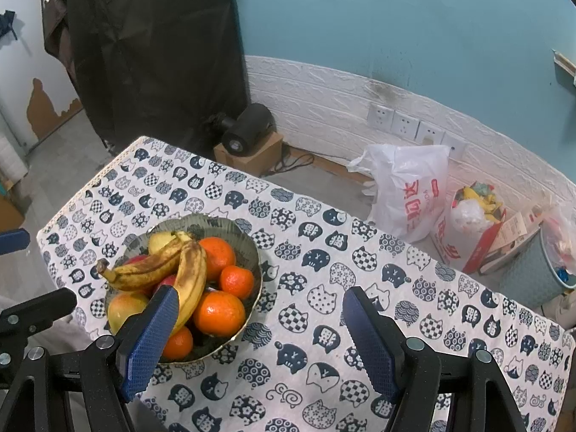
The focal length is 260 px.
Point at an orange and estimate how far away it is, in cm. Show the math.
Pixel: (219, 315)
Opposite edges: (198, 304), (242, 326)
Apparent size = √((242 - 198)² + (326 - 304)²) = 49 px
Actual size ≈ 5.6 cm
Distance from the camera = focal length · actual size / apparent size = 260 · 5.6 / 49 = 29.7 cm
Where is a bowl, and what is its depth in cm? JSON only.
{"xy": [197, 225], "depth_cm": 43.0}
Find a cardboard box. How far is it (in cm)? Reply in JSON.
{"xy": [266, 155], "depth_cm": 99.9}
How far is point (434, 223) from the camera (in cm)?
72.5
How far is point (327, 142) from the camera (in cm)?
93.9
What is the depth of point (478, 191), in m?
0.557
